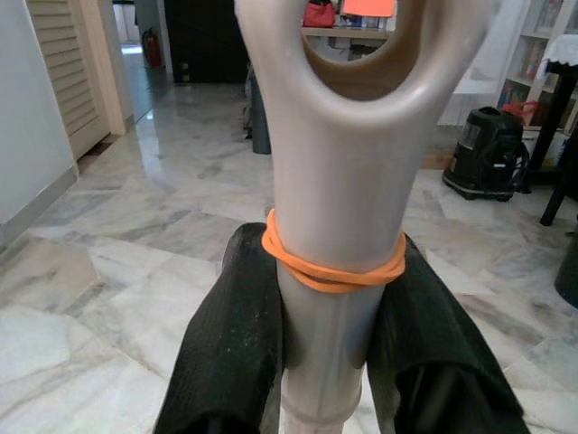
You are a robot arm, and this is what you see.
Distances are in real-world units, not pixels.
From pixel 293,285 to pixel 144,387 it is 104.1 cm.
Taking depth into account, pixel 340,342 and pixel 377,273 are 1.9 cm apart.
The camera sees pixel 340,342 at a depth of 7.1 cm.
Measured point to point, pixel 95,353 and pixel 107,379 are 10.4 cm apart.
